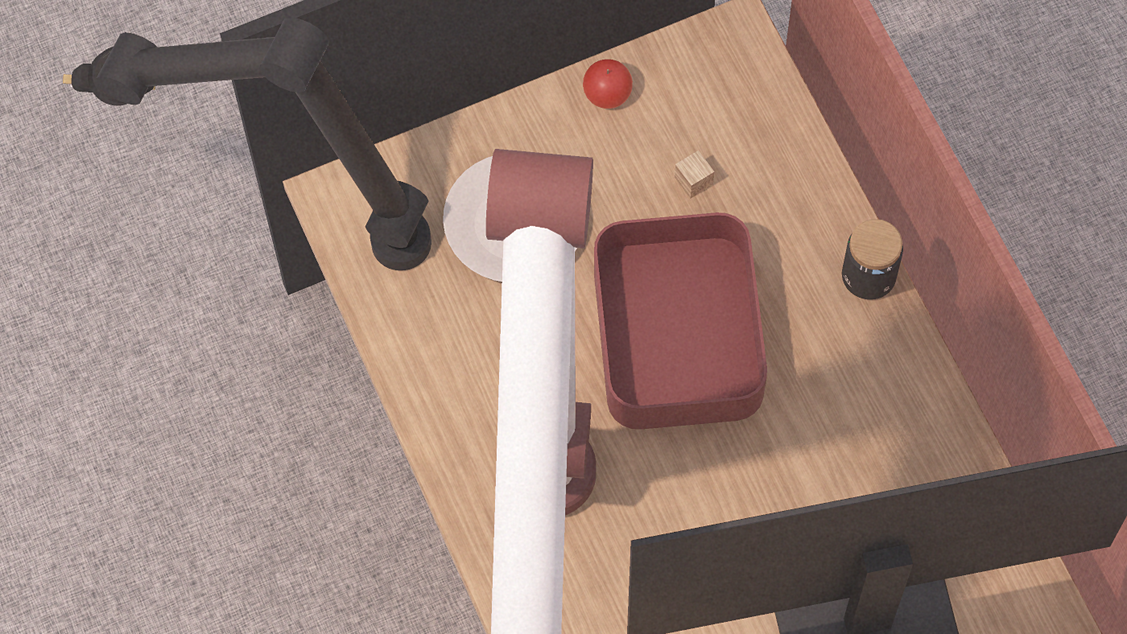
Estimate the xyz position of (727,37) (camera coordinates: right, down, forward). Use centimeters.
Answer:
(22.5, -38.4, 394.7)

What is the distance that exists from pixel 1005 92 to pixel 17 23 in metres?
1.618

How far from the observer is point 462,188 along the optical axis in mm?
3843

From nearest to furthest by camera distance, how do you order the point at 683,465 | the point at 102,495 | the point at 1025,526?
the point at 1025,526
the point at 683,465
the point at 102,495

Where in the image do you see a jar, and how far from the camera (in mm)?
(873, 259), 3697 mm

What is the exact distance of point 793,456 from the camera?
3714 mm

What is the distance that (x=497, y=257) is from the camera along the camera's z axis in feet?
12.528

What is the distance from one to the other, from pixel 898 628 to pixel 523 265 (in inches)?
36.59

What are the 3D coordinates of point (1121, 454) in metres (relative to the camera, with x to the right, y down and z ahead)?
(0.625, 0.154, 3.221)

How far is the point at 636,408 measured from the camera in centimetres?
365.9

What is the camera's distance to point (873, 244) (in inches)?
145.84

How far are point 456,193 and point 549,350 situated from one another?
928mm

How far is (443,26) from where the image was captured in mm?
3967

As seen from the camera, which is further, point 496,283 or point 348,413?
point 348,413

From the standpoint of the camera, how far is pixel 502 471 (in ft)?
9.685

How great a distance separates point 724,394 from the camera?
147.40 inches

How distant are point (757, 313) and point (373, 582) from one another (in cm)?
93.4
